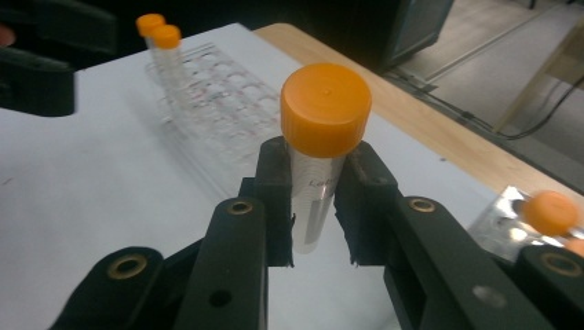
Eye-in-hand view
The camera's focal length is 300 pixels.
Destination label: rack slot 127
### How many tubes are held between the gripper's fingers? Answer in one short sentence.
There is one tube between the gripper's fingers.

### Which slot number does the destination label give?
Slot 127

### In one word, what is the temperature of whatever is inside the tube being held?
Unknown

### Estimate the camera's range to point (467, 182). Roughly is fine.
32 cm

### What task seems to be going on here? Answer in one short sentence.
A gripper is moving a capped tube, probably to or from a rack.

